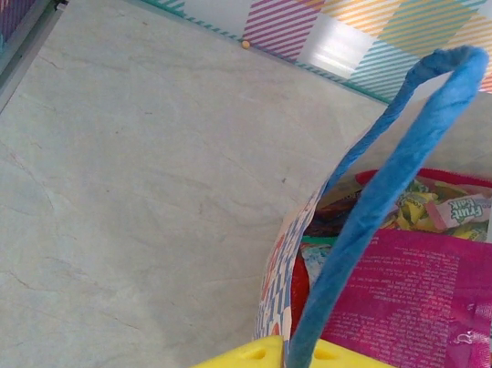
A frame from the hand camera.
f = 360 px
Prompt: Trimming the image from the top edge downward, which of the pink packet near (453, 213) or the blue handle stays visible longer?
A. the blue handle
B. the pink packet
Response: B. the pink packet

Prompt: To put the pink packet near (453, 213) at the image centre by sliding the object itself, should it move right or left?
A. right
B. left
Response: B. left

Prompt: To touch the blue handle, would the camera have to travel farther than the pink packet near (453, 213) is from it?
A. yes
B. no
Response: B. no

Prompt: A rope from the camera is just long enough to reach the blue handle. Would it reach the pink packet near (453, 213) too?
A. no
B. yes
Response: A. no

